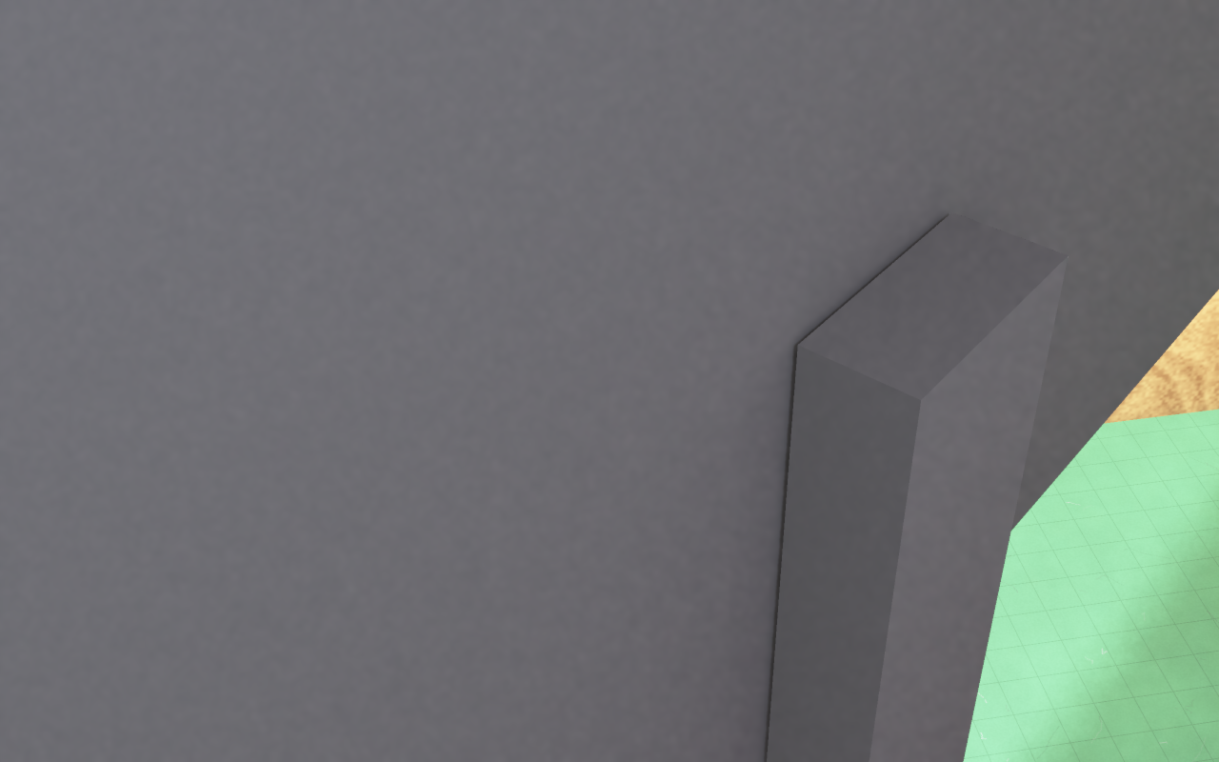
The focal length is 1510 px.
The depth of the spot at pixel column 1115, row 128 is 37 cm.
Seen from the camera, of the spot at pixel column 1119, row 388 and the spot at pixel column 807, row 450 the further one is the spot at pixel column 1119, row 388.
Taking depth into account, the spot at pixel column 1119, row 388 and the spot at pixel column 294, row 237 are 37 cm apart.
